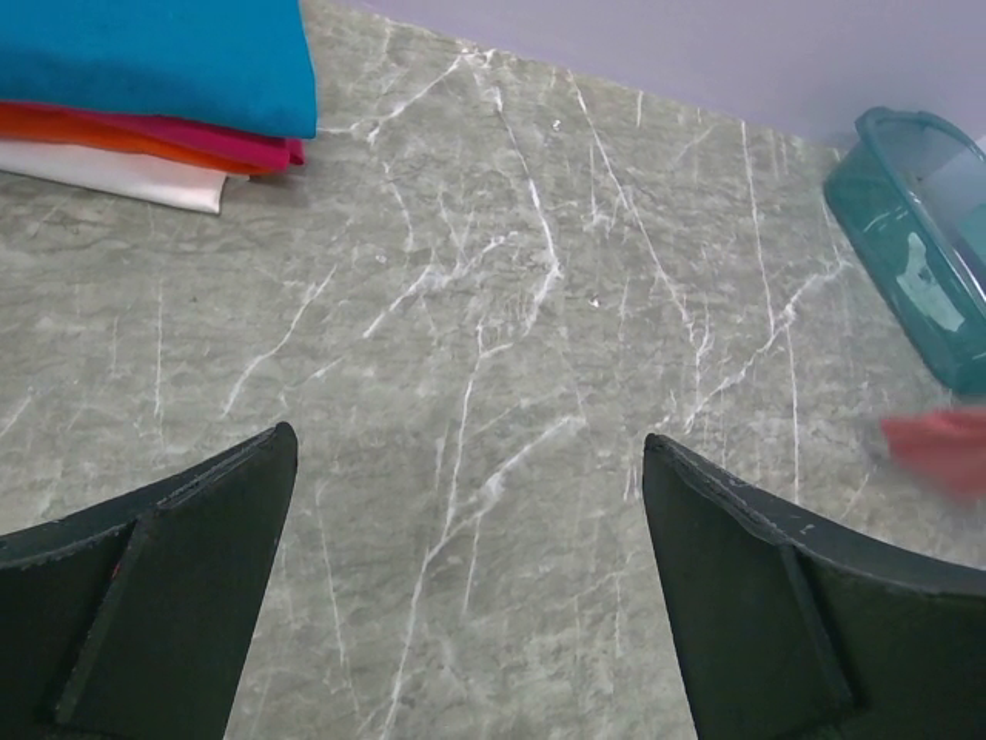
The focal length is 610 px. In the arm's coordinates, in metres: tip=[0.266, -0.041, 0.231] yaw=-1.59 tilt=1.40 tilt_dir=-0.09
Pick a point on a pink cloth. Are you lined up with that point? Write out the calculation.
Pink cloth: at (258, 150)
Going straight down, the gripper lands at: (328, 587)
Gap right in the image ≈ -0.088 m
Gap up in the image ≈ 0.249 m
Image right, in the arm's axes = (cos(yaw), sin(yaw)) = (cos(-1.59), sin(-1.59)) = (-0.019, -1.000)
Image up, in the arm's axes = (-sin(yaw), cos(yaw)) = (1.000, -0.019)
Move = gap right × image right + gap up × image up = -0.088 × (-0.019, -1.000) + 0.249 × (1.000, -0.019) = (0.251, 0.083) m
Target = tip + move = (0.266, -0.041) + (0.251, 0.083) = (0.517, 0.042) m
Length of the move = √(0.251² + 0.083²) = 0.264 m
Lined up (within 0.02 m)? 0.264 ≥ 0.02, so no
